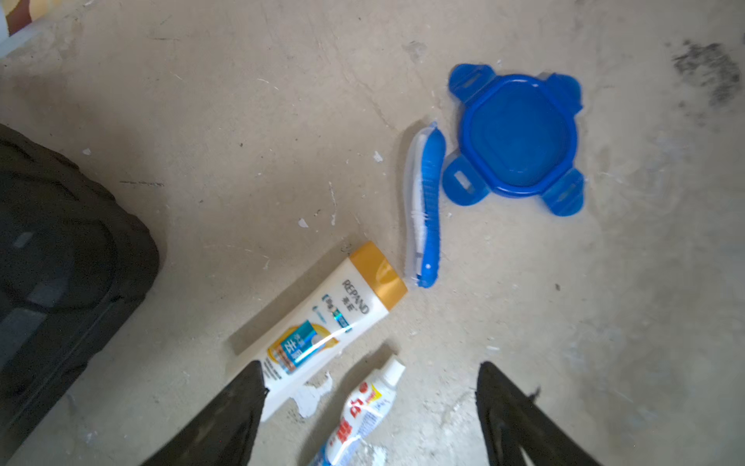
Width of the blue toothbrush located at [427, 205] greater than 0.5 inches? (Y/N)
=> Y.
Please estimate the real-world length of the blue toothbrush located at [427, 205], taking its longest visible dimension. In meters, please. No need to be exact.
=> Maybe 0.10 meters.
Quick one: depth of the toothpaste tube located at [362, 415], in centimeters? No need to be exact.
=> Close to 17 centimeters.
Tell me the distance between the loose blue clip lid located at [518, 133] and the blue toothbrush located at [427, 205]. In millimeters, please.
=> I'd say 89 millimeters.
